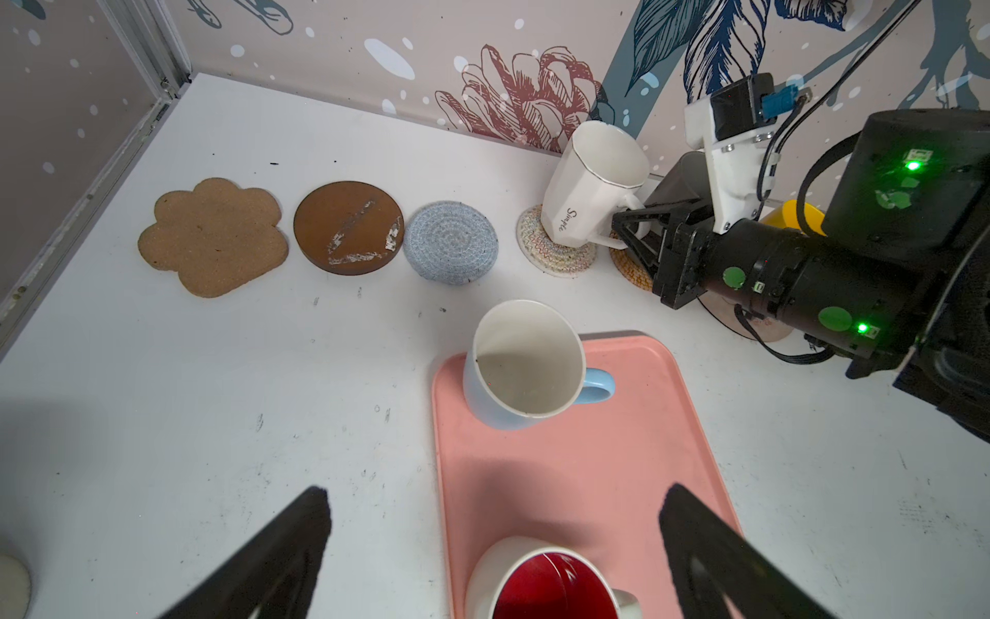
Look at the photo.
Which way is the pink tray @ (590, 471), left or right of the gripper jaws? right
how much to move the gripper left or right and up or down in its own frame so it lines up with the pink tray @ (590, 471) right by 9 centimeters, then down by 19 centimeters
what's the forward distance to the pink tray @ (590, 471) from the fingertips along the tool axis 16 centimeters
